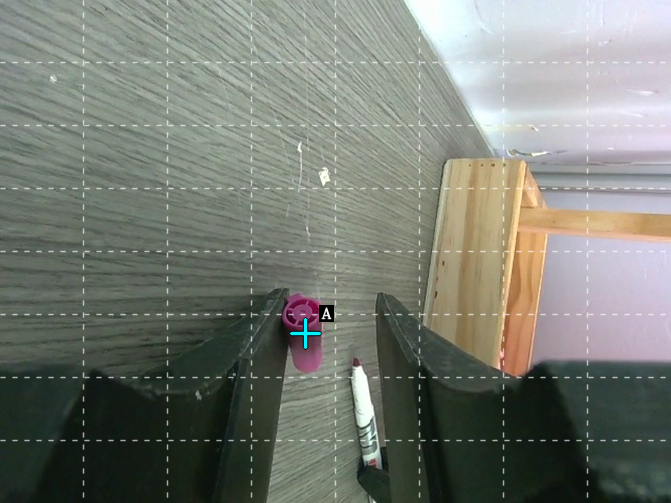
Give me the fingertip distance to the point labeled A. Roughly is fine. 2 cm
